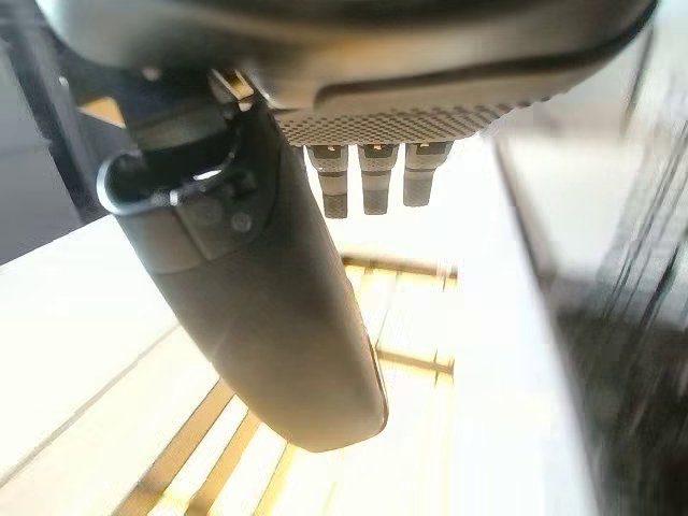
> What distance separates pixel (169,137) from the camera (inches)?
2.1 inches
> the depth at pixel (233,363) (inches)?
2.8 inches
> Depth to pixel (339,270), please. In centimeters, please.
7.5 centimeters
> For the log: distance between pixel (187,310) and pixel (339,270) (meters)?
0.033 meters
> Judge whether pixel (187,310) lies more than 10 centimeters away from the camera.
No
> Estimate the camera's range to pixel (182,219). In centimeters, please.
5.3 centimeters
